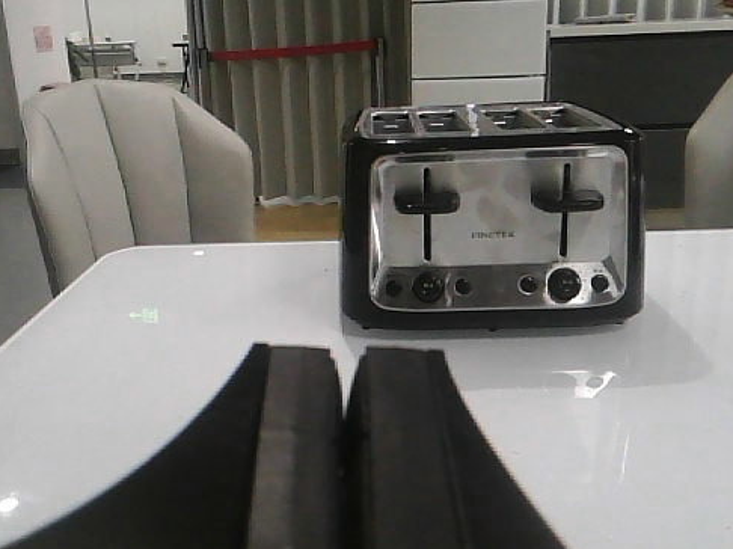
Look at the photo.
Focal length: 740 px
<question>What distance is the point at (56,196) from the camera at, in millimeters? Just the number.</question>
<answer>1358</answer>
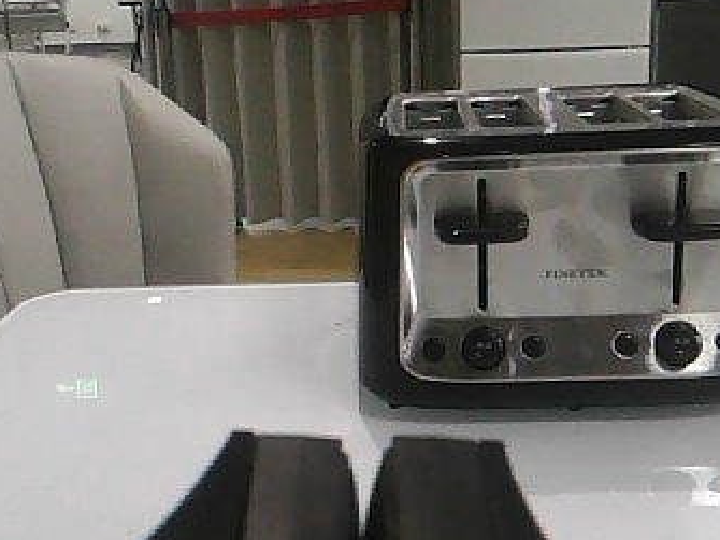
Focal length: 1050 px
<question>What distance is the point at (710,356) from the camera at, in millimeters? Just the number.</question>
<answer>624</answer>
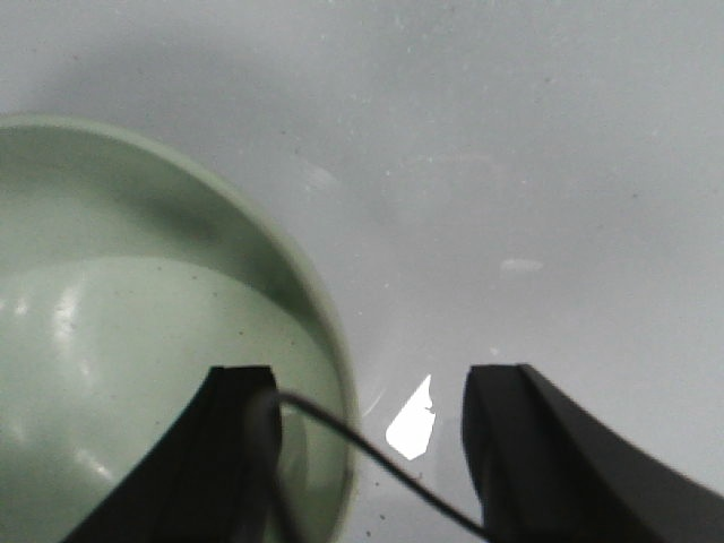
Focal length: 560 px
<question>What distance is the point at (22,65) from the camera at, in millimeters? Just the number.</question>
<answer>172</answer>
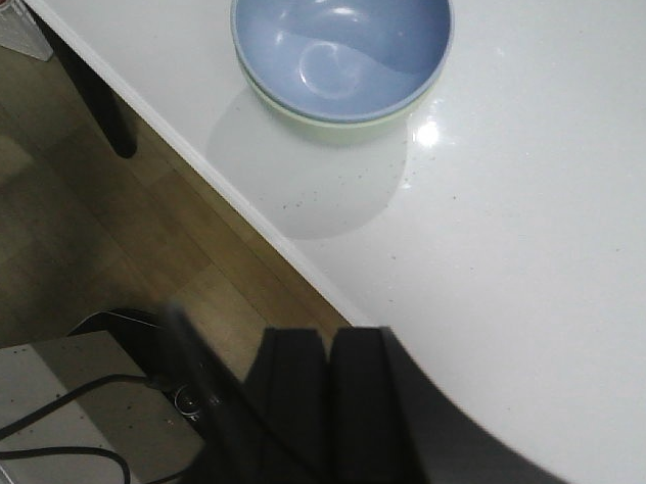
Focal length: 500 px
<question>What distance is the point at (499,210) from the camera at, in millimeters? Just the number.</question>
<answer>338</answer>
